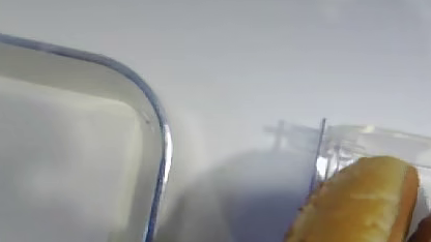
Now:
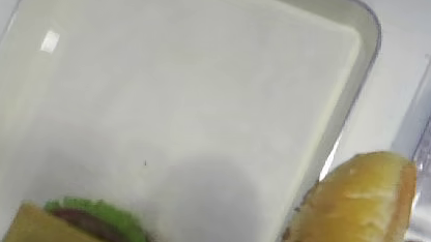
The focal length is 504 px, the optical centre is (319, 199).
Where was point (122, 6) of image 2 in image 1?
out of view
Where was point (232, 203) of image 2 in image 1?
out of view
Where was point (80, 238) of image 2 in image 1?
out of view
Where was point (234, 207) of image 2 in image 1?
out of view
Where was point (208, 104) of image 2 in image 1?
out of view
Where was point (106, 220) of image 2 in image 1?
out of view
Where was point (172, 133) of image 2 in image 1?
out of view
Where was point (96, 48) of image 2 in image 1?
out of view
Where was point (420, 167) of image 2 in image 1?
out of view
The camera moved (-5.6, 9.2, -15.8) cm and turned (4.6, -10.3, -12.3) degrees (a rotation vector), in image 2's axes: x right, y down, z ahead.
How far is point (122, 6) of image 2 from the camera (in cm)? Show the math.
In image 1: out of view, so can't triangulate
Estimated depth ≈ 38.5 cm
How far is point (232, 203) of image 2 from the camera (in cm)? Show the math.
In image 1: out of view, so can't triangulate
Estimated depth ≈ 36.1 cm
